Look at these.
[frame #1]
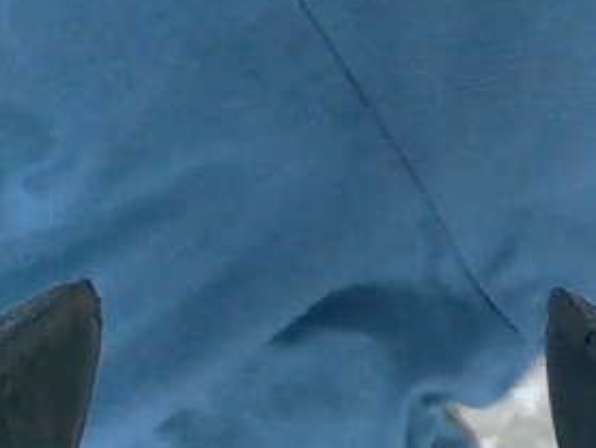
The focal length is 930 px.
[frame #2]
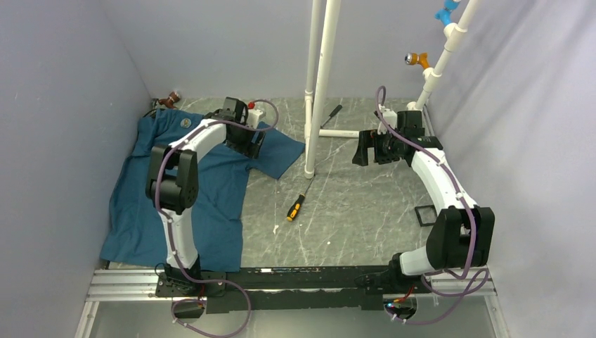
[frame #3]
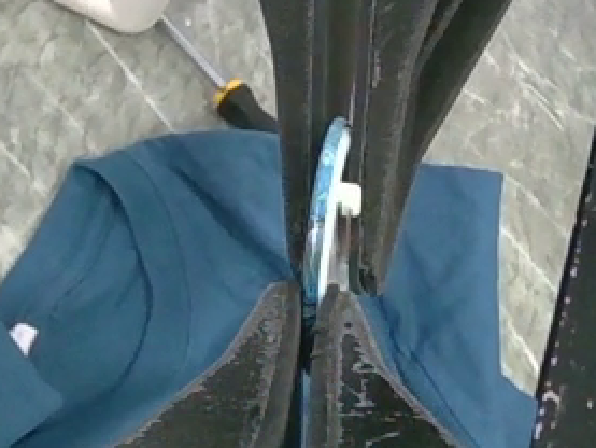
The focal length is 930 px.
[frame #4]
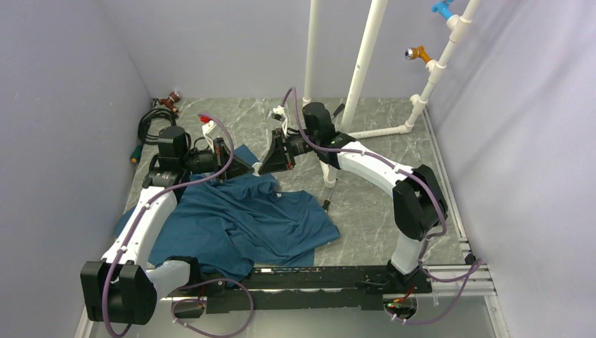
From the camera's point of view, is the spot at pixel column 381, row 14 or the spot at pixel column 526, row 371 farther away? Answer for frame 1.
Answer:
The spot at pixel column 526, row 371.
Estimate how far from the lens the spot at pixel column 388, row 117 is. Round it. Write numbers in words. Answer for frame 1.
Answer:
Eighteen centimetres.
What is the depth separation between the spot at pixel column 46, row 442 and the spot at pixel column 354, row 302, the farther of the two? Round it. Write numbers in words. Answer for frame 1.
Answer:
Six centimetres.
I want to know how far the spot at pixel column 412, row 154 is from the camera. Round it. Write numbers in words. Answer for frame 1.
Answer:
Eighteen centimetres.
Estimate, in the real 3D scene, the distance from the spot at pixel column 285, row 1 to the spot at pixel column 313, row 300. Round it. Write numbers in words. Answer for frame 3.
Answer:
Five centimetres.
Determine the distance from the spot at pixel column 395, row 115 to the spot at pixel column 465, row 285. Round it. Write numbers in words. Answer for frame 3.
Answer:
Thirty centimetres.
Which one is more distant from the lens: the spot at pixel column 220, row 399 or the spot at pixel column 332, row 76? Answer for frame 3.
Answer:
The spot at pixel column 332, row 76.
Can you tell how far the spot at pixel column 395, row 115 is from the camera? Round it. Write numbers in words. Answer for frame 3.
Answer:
Fifteen centimetres.
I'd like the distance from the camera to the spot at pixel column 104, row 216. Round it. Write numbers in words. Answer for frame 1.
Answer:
Eighteen centimetres.
